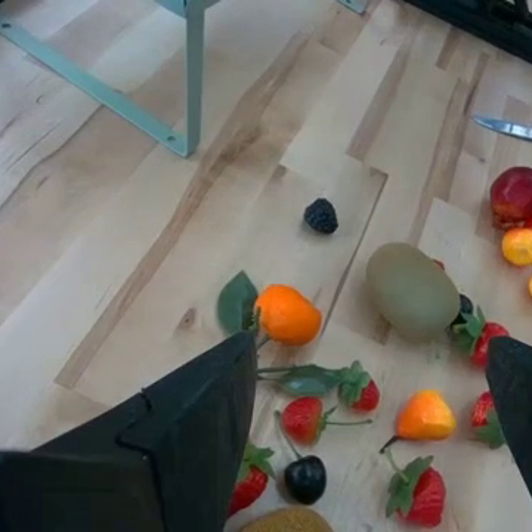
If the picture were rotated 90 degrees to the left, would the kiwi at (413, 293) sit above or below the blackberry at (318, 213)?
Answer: above
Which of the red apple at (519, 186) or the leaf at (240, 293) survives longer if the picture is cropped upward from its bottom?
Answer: the red apple
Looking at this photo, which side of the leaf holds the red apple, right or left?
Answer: right
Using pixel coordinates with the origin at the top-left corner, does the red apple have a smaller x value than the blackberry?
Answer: no
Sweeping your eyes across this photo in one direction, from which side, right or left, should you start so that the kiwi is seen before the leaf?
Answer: right
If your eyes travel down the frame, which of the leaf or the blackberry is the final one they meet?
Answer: the leaf
